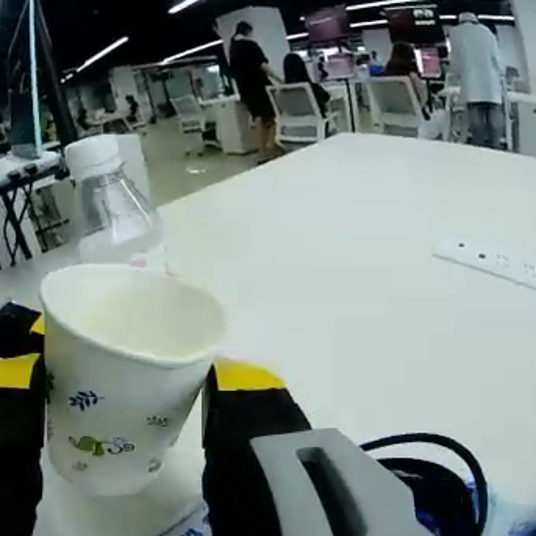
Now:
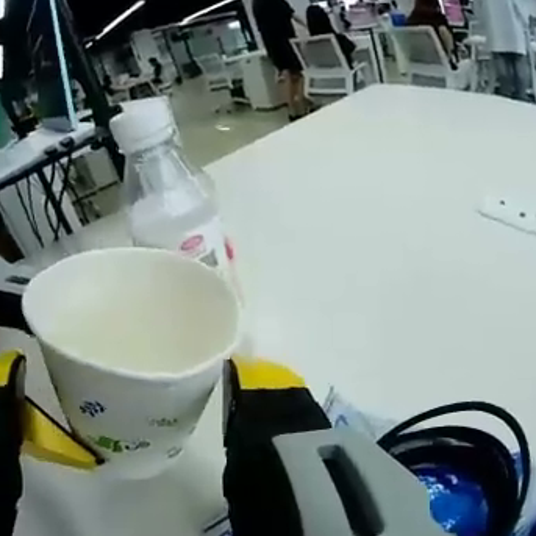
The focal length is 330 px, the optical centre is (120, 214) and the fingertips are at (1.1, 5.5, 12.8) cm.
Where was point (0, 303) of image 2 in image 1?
out of view
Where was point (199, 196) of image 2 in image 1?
[145, 225]
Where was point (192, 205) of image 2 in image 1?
[137, 233]
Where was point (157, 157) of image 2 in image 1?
[105, 185]
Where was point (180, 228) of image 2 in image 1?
[123, 254]
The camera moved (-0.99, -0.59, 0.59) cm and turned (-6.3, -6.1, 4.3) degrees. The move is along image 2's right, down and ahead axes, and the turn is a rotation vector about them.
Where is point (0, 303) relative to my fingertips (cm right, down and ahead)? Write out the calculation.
Match in image 1: out of view, so can't triangulate
Depth by eye ≈ 18.0 cm
Right of the camera ≈ -7.1 cm
Down from the camera ≈ 5.3 cm
Offset = (right, down, depth) - fingertips = (-7.1, 5.3, 18.0) - (1.1, 5.5, 12.8) = (-8.2, -0.2, 5.2) cm
Between the fingers? no
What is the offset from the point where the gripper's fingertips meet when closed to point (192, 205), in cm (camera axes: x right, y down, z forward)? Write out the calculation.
Match in image 1: (137, 233)
Lens distortion: too large to triangulate
Depth by eye ≈ 17.2 cm
Right of the camera = (x - centre x) · depth / focal length = (192 - 120) · 17.2 / 330 = 3.8 cm
Down from the camera = (y - centre y) · depth / focal length = (205 - 214) · 17.2 / 330 = -0.5 cm
Offset = (right, down, depth) - fingertips = (3.8, -0.5, 17.2) - (1.1, 5.5, 12.8) = (2.7, -6.0, 4.4) cm
Between the fingers? no
